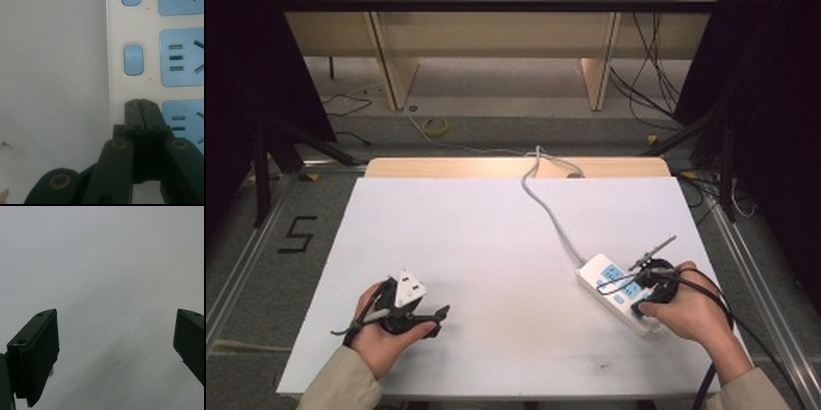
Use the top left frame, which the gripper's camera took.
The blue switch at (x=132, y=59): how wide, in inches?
0.4 in
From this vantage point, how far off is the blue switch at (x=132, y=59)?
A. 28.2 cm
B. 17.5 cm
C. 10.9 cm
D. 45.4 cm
C
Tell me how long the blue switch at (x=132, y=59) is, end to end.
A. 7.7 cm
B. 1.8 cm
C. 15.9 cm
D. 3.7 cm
B
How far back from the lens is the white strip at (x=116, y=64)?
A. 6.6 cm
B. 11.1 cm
B
